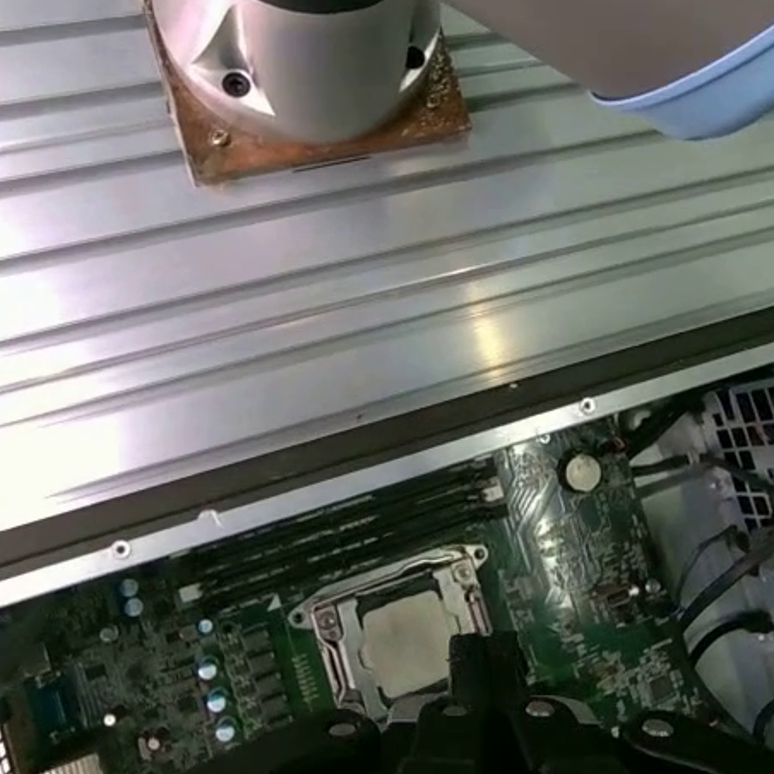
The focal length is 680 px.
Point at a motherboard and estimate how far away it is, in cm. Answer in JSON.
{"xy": [170, 661], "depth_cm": 31.3}
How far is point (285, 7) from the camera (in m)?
0.283
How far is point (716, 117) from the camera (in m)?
0.232
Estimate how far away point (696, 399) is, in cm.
39.9
